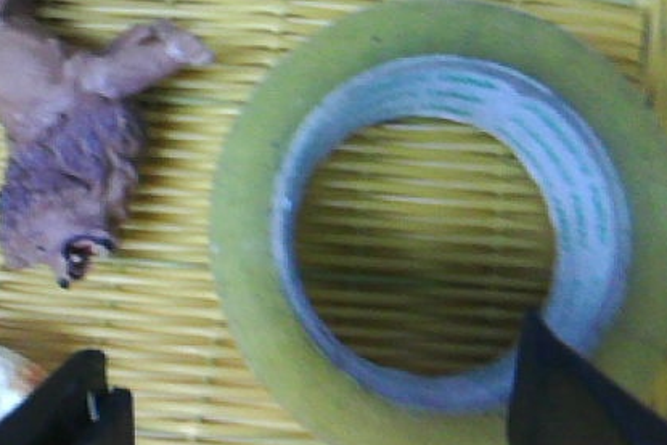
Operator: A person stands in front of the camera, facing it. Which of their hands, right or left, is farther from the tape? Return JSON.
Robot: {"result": "right"}
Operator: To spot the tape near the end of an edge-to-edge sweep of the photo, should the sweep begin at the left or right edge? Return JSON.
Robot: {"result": "left"}
